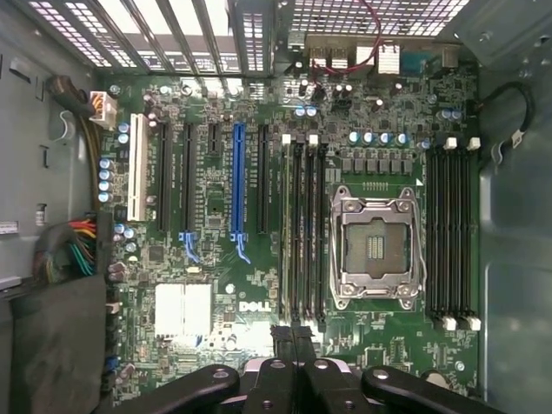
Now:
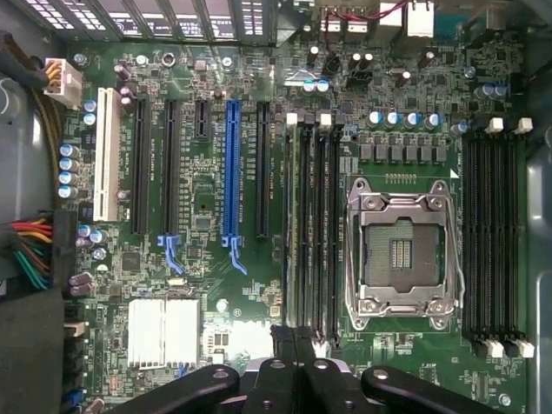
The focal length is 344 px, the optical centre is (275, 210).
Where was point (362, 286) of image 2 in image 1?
[343, 273]
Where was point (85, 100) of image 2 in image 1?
[119, 123]
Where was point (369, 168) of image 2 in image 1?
[350, 177]
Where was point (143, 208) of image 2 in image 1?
[167, 210]
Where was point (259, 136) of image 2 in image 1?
[260, 151]
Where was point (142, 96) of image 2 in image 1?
[165, 119]
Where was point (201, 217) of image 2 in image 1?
[213, 218]
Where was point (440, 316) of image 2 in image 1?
[407, 298]
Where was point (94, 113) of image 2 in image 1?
[127, 134]
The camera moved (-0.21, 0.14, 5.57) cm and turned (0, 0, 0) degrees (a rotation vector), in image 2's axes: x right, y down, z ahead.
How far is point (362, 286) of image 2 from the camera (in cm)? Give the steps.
In image 1: (343, 273)
Lens distortion: small
Without the rotation = (343, 273) rotated by (0, 0, 0) degrees = (343, 273)
Parallax in x = 343 − 362 = -19 px
Pixels from centre = 343 − 275 = 68 px
Depth = (focal length × move right − pixels from centre × move ahead) / parallax = (344 × (-0.21) − 68 × 5.57) / (-19) = (-72.24 − 378.76) / (-19) = -451 / (-19) = 23.7 cm
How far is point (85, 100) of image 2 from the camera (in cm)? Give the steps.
In image 1: (119, 123)
Lens distortion: small
Without the rotation = (119, 123) rotated by (0, 0, 0) degrees = (119, 123)
Parallax in x = 119 − 85 = 34 px
Pixels from centre = 119 − 275 = -156 px
Depth = (focal length × move right − pixels from centre × move ahead) / parallax = (344 × (-0.21) − (-156) × 5.57) / 34 = (-72.24 − (-868.92)) / 34 = 796.68 / 34 = 23.4 cm
